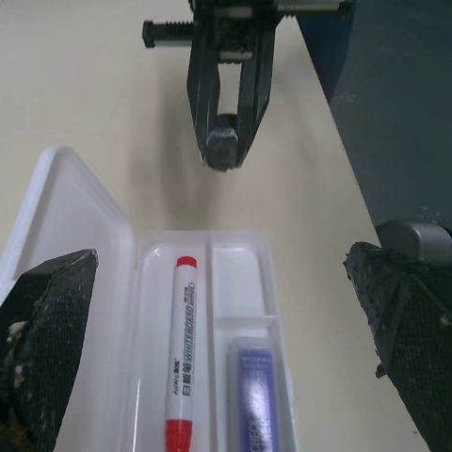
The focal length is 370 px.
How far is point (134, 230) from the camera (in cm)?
24.6
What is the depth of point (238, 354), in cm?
20.2
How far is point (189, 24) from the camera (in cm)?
18.8
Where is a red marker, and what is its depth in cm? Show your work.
Position in the image: (181, 354)
Endpoints: (169, 353), (194, 354)
Size in pixels = √((194 - 169)² + (354 - 353)²) = 25 px
True size ≈ 1.3 cm
Distance from the camera = focal length · true size / size in pixels = 370 · 1.3 / 25 = 19.2 cm
